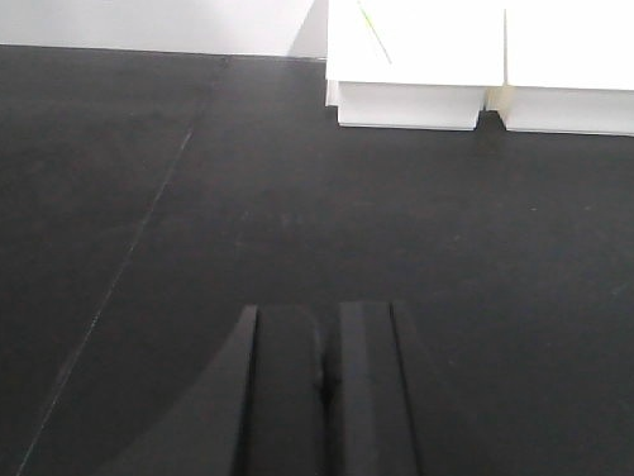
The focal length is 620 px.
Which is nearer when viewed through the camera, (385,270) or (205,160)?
(385,270)

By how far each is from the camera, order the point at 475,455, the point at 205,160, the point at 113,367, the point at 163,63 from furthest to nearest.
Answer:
1. the point at 163,63
2. the point at 205,160
3. the point at 113,367
4. the point at 475,455

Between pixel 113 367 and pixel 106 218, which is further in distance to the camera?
pixel 106 218

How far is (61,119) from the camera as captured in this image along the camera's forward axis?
586mm

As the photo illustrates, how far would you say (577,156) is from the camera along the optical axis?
21.40 inches

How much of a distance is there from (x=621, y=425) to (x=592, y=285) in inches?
4.31

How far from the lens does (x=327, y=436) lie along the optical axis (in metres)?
0.084

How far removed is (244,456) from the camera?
0.257ft

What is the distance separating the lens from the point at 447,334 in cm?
35.5

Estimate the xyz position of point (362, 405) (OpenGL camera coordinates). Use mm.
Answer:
(6, -23, -87)

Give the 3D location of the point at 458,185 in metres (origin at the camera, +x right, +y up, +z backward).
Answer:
(0.113, 0.042, -0.496)

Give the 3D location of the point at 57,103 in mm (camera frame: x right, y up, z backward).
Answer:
(-257, 134, -618)

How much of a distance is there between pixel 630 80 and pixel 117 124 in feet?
1.509

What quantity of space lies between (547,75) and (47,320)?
0.434m

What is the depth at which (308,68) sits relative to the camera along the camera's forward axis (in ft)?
2.365

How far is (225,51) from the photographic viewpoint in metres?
0.760

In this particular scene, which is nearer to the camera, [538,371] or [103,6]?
[538,371]

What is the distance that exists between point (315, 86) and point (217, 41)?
0.165 metres

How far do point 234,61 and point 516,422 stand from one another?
56.0 centimetres

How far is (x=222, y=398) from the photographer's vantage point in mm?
87

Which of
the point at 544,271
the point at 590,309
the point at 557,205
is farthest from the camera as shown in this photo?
the point at 557,205

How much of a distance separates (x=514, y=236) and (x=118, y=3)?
21.77 inches

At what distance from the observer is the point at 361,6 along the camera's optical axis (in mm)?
582
